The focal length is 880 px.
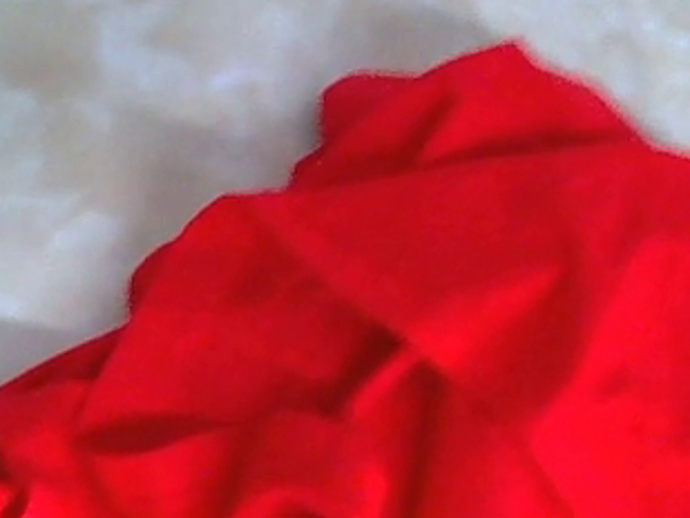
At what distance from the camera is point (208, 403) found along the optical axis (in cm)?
23.9

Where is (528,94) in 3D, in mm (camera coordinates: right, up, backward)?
(59, 53, -289)

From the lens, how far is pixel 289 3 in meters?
0.329

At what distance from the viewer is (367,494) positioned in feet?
0.718

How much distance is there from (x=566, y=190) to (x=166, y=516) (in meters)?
0.148

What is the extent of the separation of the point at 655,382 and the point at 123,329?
0.493 feet

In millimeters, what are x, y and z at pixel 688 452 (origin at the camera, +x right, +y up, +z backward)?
(98, -55, -245)

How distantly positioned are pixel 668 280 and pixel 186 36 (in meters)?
0.175

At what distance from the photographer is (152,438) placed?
23.0cm

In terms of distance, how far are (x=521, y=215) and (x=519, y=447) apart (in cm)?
6.8

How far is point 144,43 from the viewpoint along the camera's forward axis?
11.54 inches

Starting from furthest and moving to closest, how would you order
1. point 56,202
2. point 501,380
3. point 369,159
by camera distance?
point 369,159 → point 56,202 → point 501,380

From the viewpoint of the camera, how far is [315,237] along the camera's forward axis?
0.826 feet

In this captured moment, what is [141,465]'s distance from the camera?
0.737 feet

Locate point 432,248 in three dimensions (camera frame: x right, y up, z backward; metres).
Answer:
(0.025, 0.003, -0.254)

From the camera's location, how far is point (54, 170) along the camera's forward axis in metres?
0.265

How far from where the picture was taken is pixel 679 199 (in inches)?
10.65

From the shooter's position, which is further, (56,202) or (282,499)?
(56,202)

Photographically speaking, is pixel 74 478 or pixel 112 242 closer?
pixel 74 478

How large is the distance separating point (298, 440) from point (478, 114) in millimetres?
121

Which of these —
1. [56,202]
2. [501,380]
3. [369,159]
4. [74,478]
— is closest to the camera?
[74,478]

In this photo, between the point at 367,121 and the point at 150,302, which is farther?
the point at 367,121

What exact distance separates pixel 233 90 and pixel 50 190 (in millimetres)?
75
